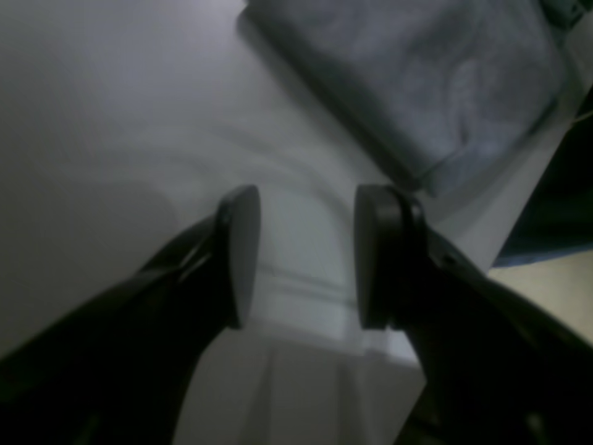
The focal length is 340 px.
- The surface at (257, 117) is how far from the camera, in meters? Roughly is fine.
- Its depth is about 0.20 m.
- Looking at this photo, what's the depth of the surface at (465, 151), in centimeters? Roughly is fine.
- Its depth is about 22 cm.
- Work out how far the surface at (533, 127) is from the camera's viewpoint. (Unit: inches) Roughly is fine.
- The camera is 10 in from the surface at (533, 127).
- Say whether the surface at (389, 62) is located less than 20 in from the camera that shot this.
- Yes
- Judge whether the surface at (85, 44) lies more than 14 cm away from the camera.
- Yes
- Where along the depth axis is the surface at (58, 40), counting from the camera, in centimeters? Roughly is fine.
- Close to 18 cm.
